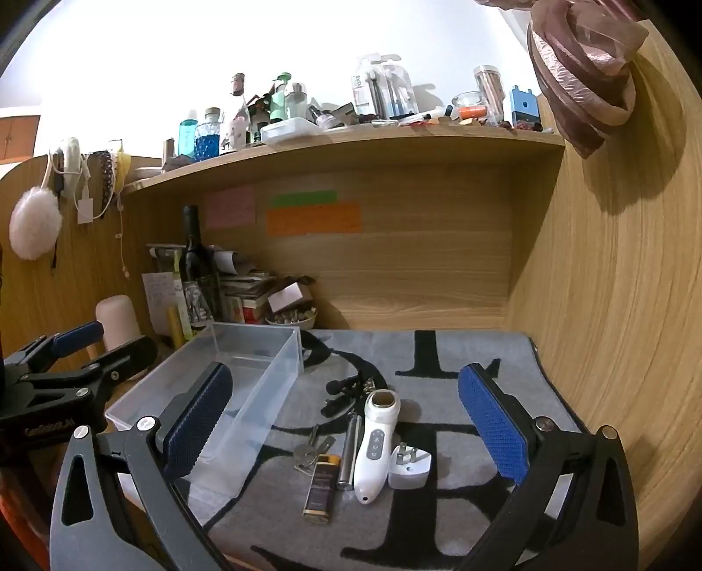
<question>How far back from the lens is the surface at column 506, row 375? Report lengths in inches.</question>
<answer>Depth: 13.8 in.</answer>
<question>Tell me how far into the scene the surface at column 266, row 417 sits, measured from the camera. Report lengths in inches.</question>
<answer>Estimated at 11.0 in.</answer>
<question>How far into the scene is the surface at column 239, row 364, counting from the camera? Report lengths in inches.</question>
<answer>Somewhere near 16.9 in.</answer>
